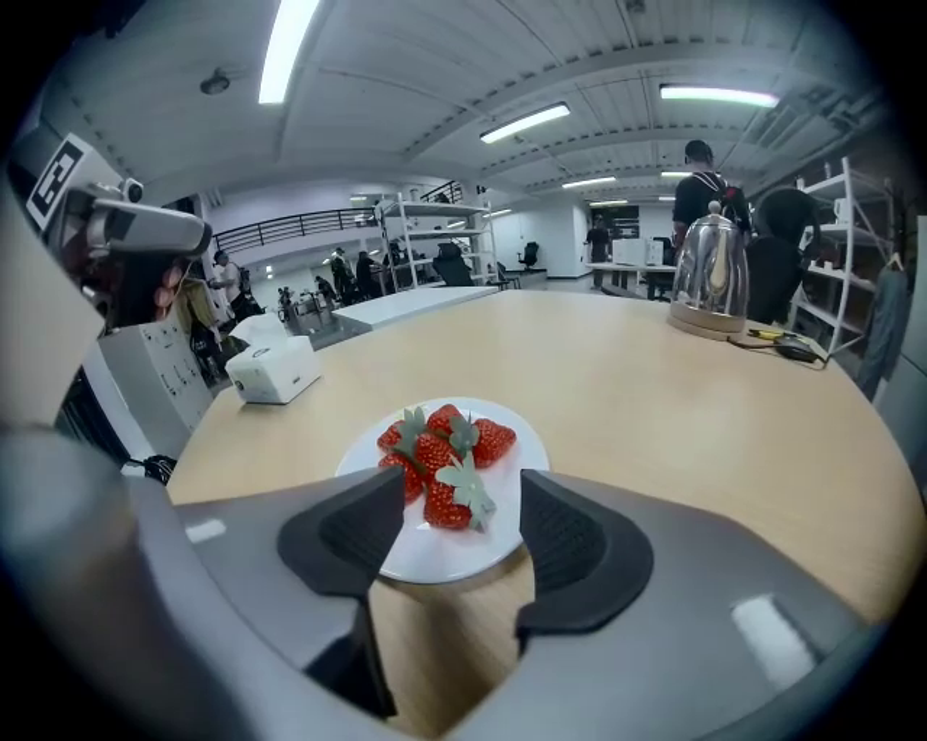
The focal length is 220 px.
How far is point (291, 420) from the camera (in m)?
0.232
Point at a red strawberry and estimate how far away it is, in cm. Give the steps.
Pixel: (497, 439)
Edges: (493, 461), (495, 422)
Span in pixels = √((495 - 493)² + (461 - 422)²) = 39 px
Physical span ≈ 2.6 cm
Distance from the camera = focal length · physical span / span in pixels = 220 · 2.6 / 39 = 14.7 cm
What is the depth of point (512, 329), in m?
0.420
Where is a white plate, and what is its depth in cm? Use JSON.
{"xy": [426, 555], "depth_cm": 8.9}
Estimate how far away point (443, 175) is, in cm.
337.2
